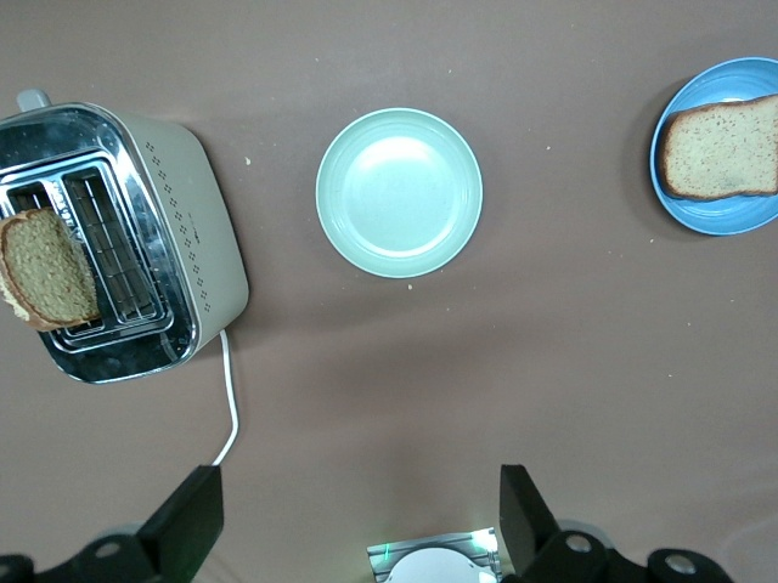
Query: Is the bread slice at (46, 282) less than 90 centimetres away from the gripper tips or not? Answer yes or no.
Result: Yes.
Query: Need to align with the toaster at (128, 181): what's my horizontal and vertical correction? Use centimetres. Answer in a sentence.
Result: That's 21.9 centimetres to the left and 14.0 centimetres up.
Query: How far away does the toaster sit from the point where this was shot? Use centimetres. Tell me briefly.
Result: Maybe 40.3 centimetres.
